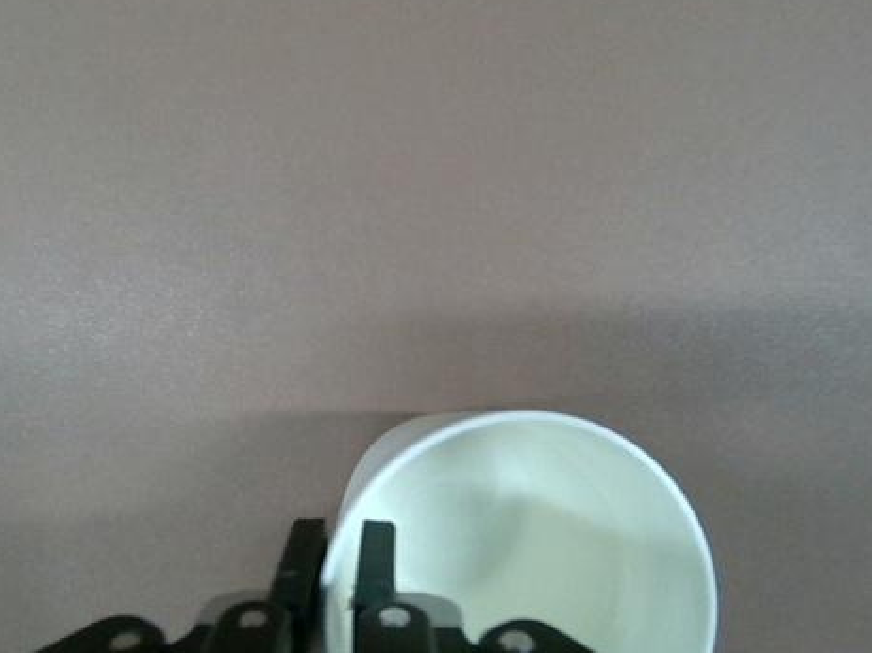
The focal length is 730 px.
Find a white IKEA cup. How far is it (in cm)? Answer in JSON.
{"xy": [529, 514], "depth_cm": 20.6}
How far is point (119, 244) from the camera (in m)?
0.222
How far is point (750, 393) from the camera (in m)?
0.223
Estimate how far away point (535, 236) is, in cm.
22.4
